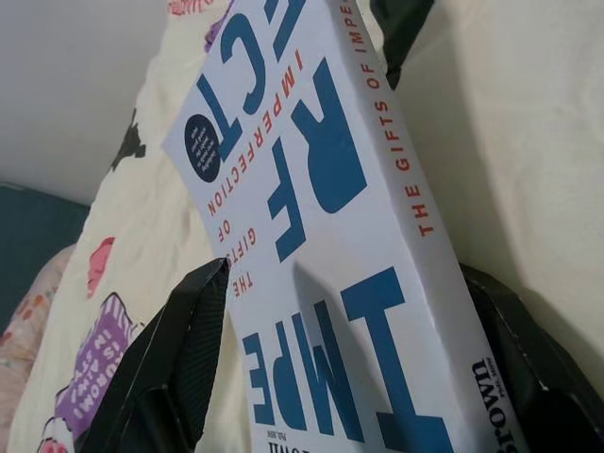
[request] Which is the more distant of the point at x=482, y=434 and the book @ x=312, y=236? Answer in a sentence.
[reply] Measured from the camera, the farther of the point at x=482, y=434 and the book @ x=312, y=236 is the book @ x=312, y=236.
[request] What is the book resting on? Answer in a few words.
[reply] a cream patterned fabric
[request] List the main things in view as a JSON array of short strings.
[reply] ["book", "patterned fabric", "black gripper fingers"]
[request] Measure the straight-line distance from the point at x=401, y=312 to the book @ x=312, y=236. Roughly is fine. Answer in a sentence.
[reply] The actual distance between the point at x=401, y=312 and the book @ x=312, y=236 is close to 4 centimetres.
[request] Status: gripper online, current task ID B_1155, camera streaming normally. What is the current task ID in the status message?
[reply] B_1155
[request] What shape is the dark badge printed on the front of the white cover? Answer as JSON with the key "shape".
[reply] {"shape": "round"}
[request] What is the Euclidean distance between the point at x=482, y=434 and the point at x=554, y=201? Roughly is fine. Answer in a sentence.
[reply] Measured point to point, the point at x=482, y=434 and the point at x=554, y=201 are 6 centimetres apart.
[request] What's the distance from my viewpoint to the point at x=93, y=289? Roughly is fine. Tell me briefly.
[reply] The depth of the point at x=93, y=289 is 41 centimetres.
